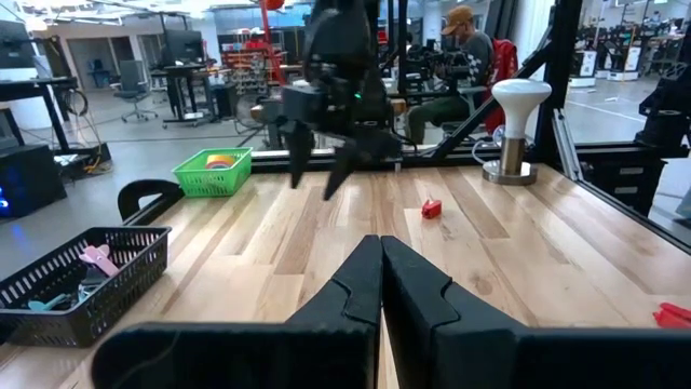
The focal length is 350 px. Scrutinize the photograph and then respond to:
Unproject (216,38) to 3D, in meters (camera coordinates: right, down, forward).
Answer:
(-1.504, -1.819, 3.966)

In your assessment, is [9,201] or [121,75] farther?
[121,75]

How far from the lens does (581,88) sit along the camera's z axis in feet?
14.116

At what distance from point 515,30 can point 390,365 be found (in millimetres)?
3723

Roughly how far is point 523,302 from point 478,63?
2217 millimetres

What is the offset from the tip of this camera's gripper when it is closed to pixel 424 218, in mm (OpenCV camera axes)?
(109, 14, 433)

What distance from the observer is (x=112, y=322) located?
0.350 metres

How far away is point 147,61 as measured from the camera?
14.046 ft

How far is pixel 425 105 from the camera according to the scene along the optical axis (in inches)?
90.74

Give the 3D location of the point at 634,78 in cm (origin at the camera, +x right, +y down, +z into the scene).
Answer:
(355.5, -148.3, 429.5)

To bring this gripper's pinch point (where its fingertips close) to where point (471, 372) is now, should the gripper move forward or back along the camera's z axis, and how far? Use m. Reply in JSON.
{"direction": "back", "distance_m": 0.065}

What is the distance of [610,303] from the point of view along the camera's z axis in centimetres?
34.8

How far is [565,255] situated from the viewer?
1.410ft

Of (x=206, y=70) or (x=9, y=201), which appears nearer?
(x=9, y=201)

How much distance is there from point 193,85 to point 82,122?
1272 millimetres

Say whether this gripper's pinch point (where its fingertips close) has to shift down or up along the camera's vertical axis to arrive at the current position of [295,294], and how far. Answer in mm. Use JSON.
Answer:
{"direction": "down", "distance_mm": 86}

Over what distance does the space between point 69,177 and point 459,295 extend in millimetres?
4140

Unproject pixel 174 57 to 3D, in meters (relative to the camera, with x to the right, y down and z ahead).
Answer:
(-1.993, -1.603, 3.977)

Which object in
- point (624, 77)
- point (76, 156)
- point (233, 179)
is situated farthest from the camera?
point (624, 77)

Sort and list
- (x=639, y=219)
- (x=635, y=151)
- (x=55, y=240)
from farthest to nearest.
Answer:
1. (x=55, y=240)
2. (x=635, y=151)
3. (x=639, y=219)

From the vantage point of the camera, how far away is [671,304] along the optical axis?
1.122 ft

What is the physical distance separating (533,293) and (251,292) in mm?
306

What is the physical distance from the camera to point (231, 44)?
3931 mm

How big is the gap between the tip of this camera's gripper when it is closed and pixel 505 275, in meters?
0.344

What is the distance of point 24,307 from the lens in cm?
35.7

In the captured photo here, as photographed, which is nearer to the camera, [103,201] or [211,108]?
[103,201]

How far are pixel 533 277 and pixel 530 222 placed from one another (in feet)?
0.478
